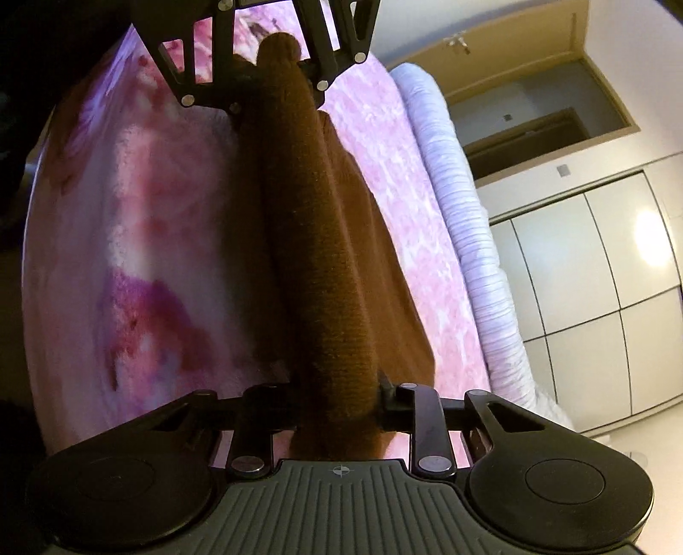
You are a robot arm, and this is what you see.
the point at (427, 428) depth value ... 7.2 cm
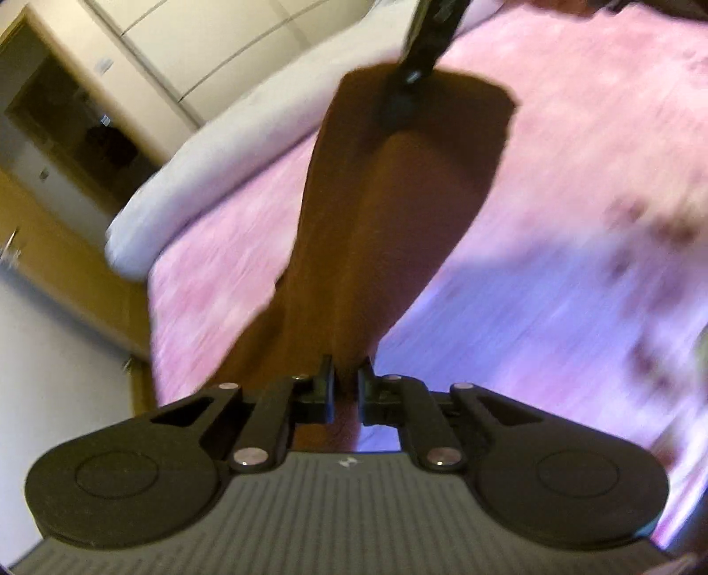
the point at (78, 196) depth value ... 193.6 cm
